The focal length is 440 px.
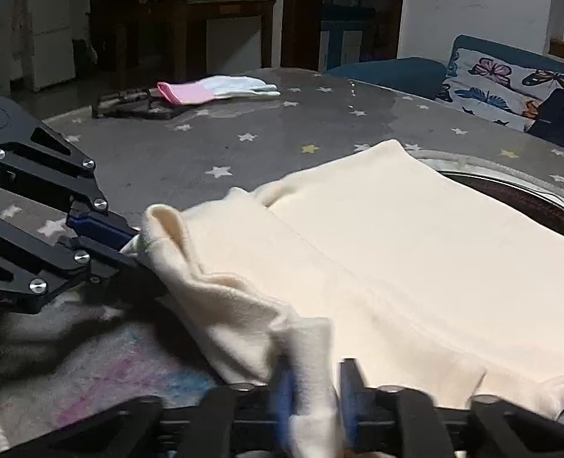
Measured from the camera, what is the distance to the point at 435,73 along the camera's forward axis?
5.765 ft

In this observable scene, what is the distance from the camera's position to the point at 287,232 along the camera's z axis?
0.264 m

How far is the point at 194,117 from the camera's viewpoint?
0.552 metres

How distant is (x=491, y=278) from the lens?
0.262m

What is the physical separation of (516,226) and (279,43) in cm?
275.2

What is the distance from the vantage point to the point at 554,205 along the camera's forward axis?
37.7 cm

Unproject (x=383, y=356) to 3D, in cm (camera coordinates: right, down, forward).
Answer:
(4.1, 5.2, 16.9)

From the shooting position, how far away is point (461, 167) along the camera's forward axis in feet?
1.435

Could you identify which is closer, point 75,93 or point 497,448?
point 497,448

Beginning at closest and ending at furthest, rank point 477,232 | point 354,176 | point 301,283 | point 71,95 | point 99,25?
point 301,283 < point 477,232 < point 354,176 < point 71,95 < point 99,25

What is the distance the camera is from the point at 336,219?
0.318 m

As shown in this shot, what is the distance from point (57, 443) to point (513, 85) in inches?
76.18

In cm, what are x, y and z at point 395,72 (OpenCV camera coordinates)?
(43.2, -61.7, 159.3)

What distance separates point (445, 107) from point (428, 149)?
225 millimetres

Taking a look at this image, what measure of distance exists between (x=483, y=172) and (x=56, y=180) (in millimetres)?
397

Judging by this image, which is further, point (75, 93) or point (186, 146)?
point (75, 93)

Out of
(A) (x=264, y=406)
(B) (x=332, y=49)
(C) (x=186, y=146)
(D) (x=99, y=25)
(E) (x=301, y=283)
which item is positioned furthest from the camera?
(D) (x=99, y=25)

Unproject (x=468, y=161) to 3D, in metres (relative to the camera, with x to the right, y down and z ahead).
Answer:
(0.205, -0.079, 0.454)

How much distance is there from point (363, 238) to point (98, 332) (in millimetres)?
182

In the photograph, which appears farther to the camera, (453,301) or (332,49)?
(332,49)

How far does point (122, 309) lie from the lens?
0.237 metres

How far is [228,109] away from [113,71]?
408.2 centimetres

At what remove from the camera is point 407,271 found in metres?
0.266
